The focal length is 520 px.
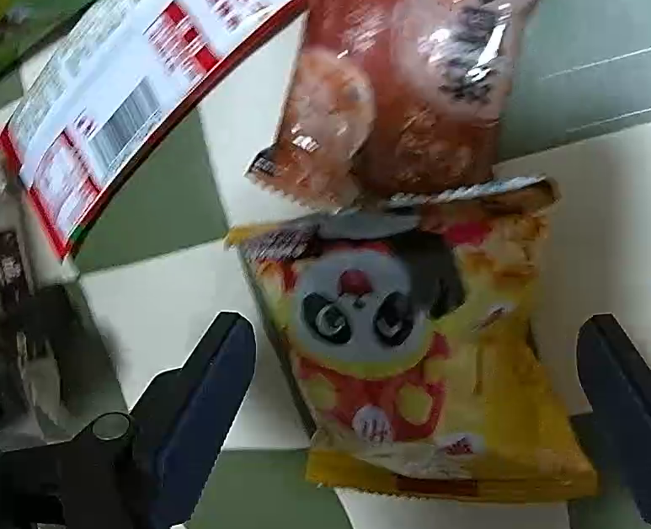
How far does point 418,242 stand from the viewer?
112 millimetres

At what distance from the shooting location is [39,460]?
7.8 cm

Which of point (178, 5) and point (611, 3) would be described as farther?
point (178, 5)

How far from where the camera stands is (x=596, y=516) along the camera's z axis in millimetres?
131

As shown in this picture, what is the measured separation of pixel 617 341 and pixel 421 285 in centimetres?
4.4

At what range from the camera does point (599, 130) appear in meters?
0.112

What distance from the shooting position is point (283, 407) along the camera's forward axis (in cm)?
16.9

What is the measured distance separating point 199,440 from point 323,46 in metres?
0.103

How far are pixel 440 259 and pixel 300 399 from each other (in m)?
0.079

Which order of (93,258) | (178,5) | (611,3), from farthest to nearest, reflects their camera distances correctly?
1. (93,258)
2. (178,5)
3. (611,3)

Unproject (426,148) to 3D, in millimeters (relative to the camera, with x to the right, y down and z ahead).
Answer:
(26, -29, 129)

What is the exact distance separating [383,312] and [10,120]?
174mm

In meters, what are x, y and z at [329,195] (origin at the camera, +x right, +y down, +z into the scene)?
(0.001, -0.019, 0.141)

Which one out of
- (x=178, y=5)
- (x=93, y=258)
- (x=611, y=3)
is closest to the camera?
(x=611, y=3)

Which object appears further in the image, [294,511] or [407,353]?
[294,511]

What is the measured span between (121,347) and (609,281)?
16.7 cm

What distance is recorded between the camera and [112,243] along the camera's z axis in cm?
17.7

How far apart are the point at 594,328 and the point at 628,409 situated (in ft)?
0.070

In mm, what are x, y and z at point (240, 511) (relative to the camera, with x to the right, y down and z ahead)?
(-36, 98, 188)

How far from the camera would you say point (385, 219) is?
0.118 metres

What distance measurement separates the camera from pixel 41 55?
17.3 cm

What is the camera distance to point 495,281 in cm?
11.2

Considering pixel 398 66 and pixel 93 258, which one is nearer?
pixel 398 66
